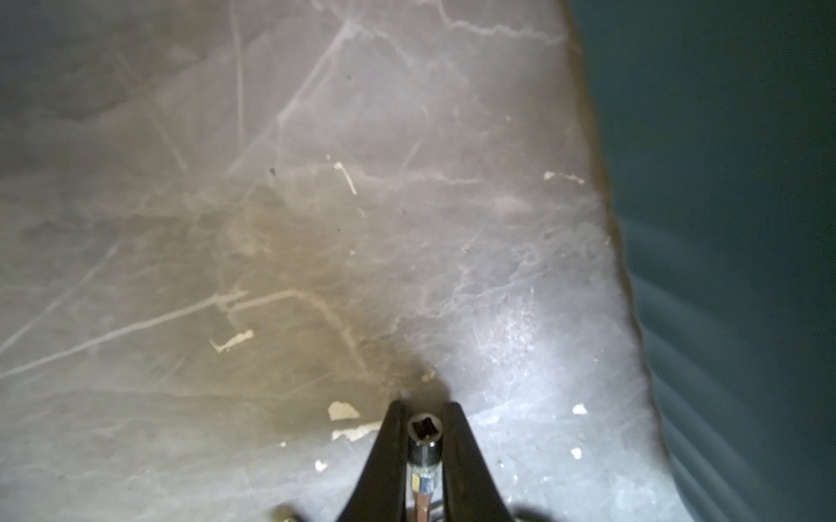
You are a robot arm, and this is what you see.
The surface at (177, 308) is 0.0 centimetres above the table.
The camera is 8.3 centimetres above the table.
